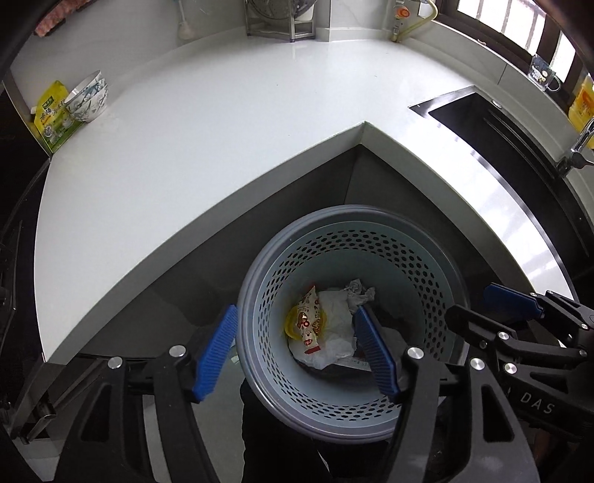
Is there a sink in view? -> Yes, on the right.
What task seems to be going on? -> Throwing away or handling trash
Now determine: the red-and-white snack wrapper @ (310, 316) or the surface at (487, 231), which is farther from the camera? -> red-and-white snack wrapper @ (310, 316)
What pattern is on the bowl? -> The white bowl has a dark floral-looking pattern.
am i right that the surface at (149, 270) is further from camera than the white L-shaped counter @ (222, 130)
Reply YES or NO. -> NO
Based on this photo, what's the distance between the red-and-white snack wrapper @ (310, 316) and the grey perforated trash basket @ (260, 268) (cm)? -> 19
